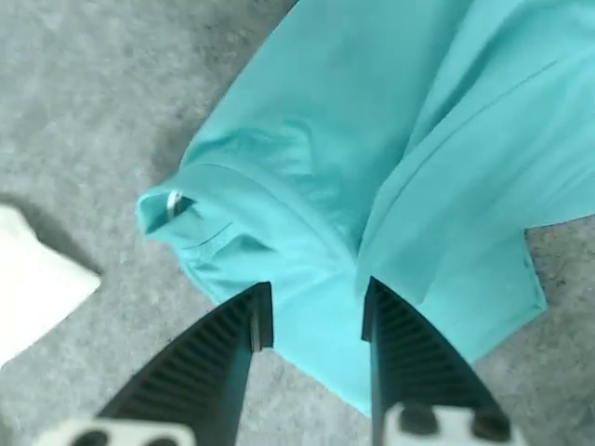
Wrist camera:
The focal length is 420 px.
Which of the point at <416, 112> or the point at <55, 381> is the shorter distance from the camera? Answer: The point at <416, 112>.
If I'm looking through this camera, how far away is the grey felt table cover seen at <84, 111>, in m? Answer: 0.195 m.
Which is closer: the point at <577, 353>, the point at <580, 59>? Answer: The point at <580, 59>.
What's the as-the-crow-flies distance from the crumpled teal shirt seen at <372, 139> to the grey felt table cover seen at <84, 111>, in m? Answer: 0.133 m.
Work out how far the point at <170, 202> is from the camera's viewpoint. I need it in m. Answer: 0.198 m.
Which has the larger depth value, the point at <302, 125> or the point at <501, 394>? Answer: The point at <501, 394>.
